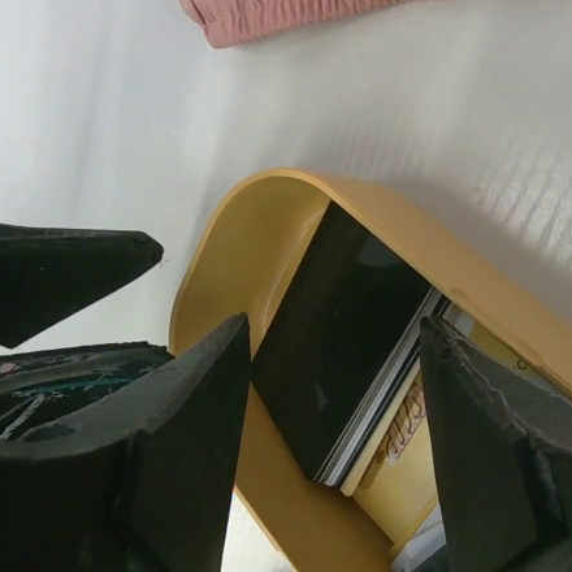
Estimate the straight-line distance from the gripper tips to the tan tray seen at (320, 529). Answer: About 7.2cm.
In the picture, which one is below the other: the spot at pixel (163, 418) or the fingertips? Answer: The spot at pixel (163, 418).
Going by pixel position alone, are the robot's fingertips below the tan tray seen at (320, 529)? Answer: No.
